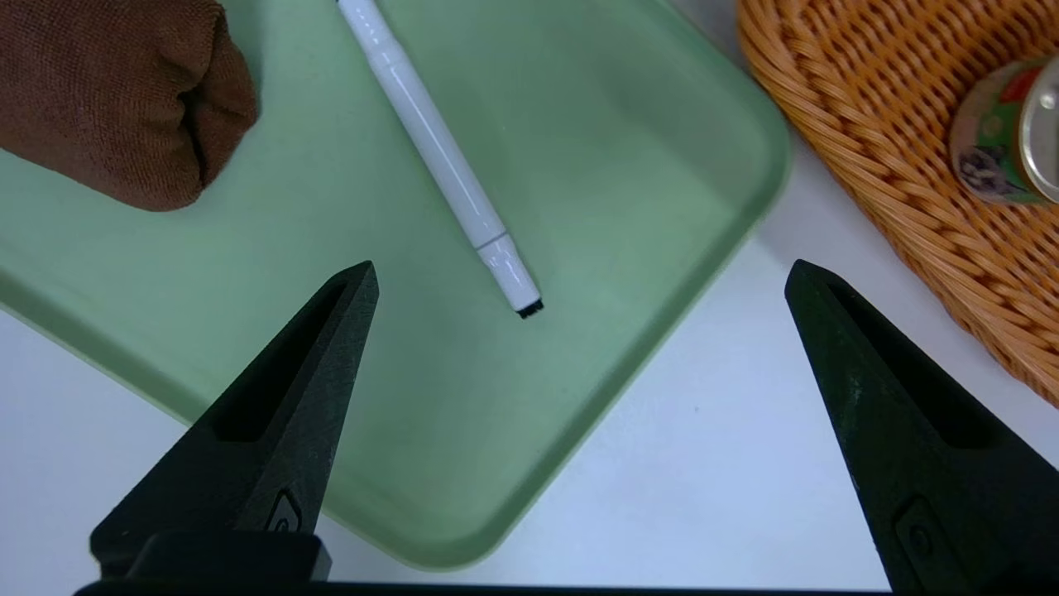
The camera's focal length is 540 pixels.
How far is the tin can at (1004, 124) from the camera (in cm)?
22.3
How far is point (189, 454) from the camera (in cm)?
6.9
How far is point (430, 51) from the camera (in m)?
0.23
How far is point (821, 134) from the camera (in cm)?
16.4
